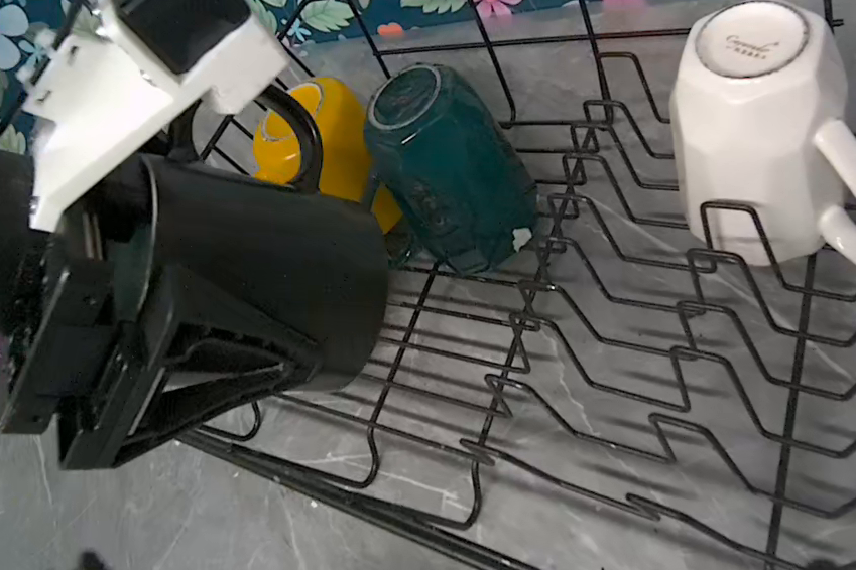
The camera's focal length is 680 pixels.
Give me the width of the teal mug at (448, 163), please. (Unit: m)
approximately 0.07 m

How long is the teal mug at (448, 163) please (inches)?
approximately 5 in

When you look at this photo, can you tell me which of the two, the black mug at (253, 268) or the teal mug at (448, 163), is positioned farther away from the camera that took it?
the teal mug

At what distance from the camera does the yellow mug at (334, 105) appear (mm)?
approximately 446 mm

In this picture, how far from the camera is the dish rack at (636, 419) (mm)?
approximately 366 mm

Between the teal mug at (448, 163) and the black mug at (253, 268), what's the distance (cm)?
approximately 16 cm

